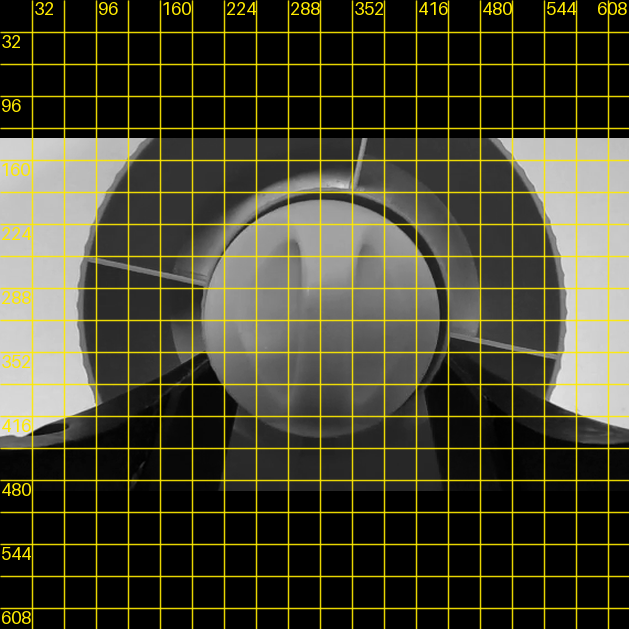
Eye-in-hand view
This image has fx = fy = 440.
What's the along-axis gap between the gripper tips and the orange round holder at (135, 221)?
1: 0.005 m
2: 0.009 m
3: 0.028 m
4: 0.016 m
3
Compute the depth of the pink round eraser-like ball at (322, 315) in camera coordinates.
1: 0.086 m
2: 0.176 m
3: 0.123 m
1
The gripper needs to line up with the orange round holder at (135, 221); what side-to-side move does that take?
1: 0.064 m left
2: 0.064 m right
1
